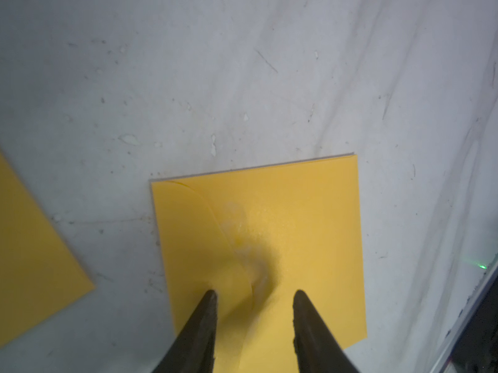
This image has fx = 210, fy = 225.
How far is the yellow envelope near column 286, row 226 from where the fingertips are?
Approx. 37 millimetres.
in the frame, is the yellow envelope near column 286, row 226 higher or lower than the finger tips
Higher.
